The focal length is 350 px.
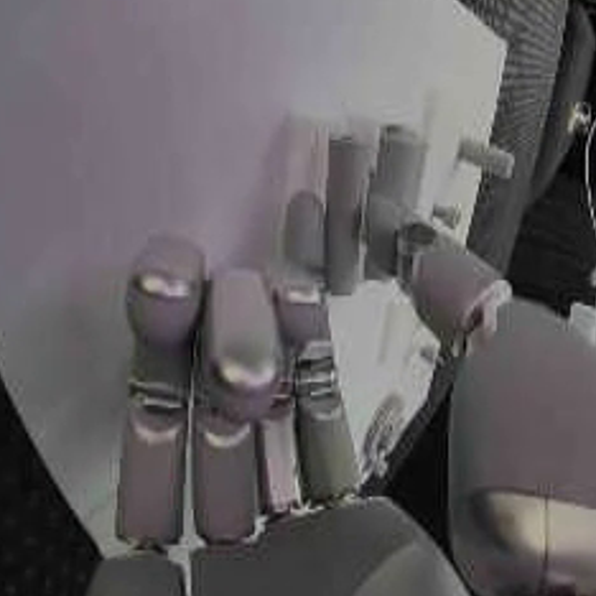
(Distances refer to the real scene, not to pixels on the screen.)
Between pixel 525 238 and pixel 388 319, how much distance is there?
150.2cm

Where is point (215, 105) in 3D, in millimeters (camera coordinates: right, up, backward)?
(-27, 48, -102)

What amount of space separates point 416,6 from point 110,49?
5.86 inches

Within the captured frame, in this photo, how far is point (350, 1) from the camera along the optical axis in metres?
0.120

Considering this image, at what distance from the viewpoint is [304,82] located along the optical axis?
12.2 cm

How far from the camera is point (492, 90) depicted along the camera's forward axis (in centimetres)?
25.5

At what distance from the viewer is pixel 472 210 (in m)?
0.320

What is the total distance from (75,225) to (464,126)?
0.843 ft

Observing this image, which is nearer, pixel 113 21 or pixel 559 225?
pixel 113 21

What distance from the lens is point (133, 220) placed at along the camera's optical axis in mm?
97

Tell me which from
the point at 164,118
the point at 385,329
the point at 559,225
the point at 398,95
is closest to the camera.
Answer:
the point at 164,118

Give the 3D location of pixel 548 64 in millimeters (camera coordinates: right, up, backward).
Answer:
(388, 309, -403)

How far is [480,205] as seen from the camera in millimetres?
338

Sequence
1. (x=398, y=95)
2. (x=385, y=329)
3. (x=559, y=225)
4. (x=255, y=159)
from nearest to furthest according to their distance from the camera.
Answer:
(x=255, y=159) < (x=398, y=95) < (x=385, y=329) < (x=559, y=225)

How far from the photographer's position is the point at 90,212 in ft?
0.286

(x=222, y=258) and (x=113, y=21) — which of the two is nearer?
(x=113, y=21)

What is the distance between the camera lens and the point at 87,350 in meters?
0.099

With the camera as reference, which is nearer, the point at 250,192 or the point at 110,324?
the point at 110,324

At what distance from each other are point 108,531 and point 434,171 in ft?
0.804

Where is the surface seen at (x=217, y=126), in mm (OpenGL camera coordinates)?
(-27, 44, -106)

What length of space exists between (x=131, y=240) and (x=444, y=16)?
0.634 ft

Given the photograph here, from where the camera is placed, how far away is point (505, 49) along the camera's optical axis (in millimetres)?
253
